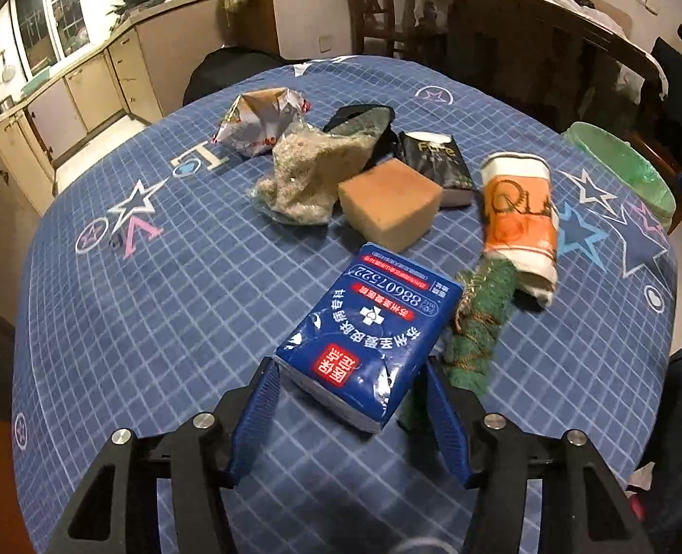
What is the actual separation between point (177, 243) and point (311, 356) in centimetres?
14.2

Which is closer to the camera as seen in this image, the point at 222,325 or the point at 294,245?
the point at 222,325

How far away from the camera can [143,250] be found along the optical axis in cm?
18.8

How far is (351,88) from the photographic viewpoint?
318mm

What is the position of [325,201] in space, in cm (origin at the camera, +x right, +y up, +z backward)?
(-1.0, 4.9, -19.0)

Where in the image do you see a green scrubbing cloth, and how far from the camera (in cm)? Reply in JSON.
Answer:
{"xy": [481, 323], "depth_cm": 13.0}

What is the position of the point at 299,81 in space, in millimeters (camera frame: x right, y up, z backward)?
(-58, 265, -340)

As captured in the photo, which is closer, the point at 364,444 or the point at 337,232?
the point at 364,444

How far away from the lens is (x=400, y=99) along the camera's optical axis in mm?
297

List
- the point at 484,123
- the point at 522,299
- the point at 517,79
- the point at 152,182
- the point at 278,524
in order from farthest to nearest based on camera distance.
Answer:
the point at 517,79
the point at 484,123
the point at 152,182
the point at 522,299
the point at 278,524

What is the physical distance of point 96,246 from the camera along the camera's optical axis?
196 mm

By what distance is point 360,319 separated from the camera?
0.388 feet

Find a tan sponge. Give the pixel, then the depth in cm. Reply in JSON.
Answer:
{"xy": [390, 202], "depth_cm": 16.4}

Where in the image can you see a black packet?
[435,162]

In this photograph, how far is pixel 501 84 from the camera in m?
1.09

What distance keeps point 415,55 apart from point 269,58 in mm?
765

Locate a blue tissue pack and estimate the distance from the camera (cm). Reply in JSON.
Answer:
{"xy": [370, 323], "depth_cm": 11.7}

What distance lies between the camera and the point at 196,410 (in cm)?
12.7

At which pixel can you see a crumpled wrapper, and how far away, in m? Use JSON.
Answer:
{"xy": [258, 119], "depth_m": 0.234}

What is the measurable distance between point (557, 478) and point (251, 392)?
3.90 inches

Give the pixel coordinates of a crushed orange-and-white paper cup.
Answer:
(520,207)

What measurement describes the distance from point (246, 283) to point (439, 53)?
1943 mm

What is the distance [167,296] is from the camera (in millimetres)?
165
